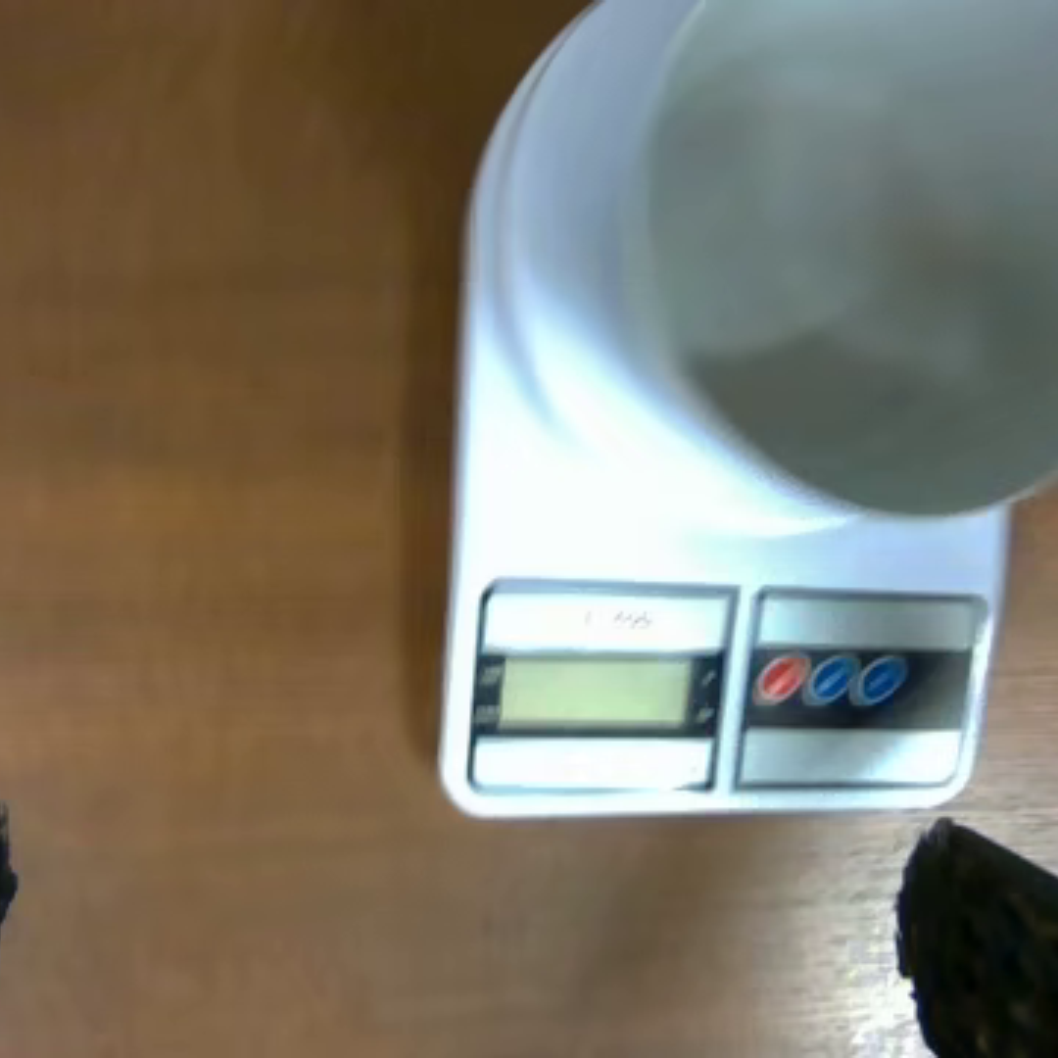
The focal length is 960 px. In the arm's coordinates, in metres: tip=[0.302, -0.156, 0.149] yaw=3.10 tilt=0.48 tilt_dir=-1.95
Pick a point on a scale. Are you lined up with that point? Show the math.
Scale: pixel (721, 645)
Going straight down, the gripper lands at: (362, 652)
Error right in the image ≈ 0.093 m
Error up in the image ≈ 0.003 m
Image right, in the arm's axes = (cos(yaw), sin(yaw)) = (cos(3.10), sin(3.10)) = (-0.999, 0.042)
Image up, in the arm's axes = (-sin(yaw), cos(yaw)) = (-0.042, -0.999)
Move = error right × image right + error up × image up = 0.093 × (-0.999, 0.042) + 0.003 × (-0.042, -0.999) = (-0.093, 0.001) m
Target = tip + move = (0.302, -0.156) + (-0.093, 0.001) = (0.209, -0.155) m
Length of the move = √((-0.093)² + 0.001²) = 0.093 m
Lined up (within 0.02 m)? 0.093 ≥ 0.02, so no
